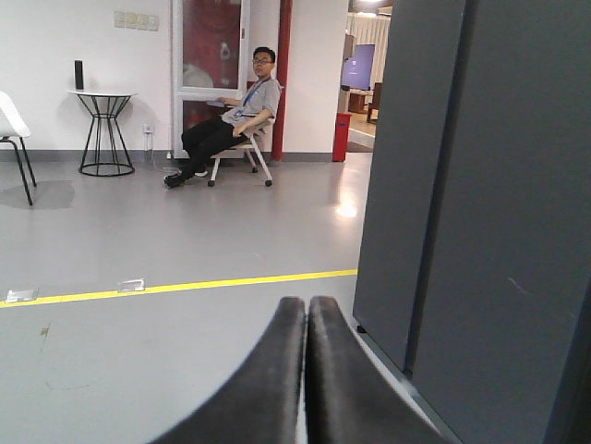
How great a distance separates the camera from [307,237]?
2.897m

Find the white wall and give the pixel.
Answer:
(55,55)

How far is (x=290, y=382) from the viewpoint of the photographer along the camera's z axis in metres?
0.078

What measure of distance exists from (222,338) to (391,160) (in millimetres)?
930

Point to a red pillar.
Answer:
[282, 75]

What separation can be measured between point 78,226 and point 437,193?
2251 mm

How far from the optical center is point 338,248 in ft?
9.034

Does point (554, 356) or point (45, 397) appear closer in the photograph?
point (554, 356)

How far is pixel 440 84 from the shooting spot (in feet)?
4.352

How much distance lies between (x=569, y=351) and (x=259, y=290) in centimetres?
139.4

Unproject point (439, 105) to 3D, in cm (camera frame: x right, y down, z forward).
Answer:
(44.8, -28.2, 133.9)

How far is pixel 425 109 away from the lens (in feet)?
4.585

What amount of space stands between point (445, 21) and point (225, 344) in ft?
4.339

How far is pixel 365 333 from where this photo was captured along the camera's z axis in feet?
6.019

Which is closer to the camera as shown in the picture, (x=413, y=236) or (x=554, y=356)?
(x=554, y=356)

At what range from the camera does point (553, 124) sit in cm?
99.3

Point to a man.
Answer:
[235, 111]

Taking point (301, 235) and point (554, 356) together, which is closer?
point (554, 356)

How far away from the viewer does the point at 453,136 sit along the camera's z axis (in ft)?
4.233

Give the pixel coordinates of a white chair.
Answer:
(10, 125)

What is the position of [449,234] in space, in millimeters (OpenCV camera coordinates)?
(471, 93, 1320)
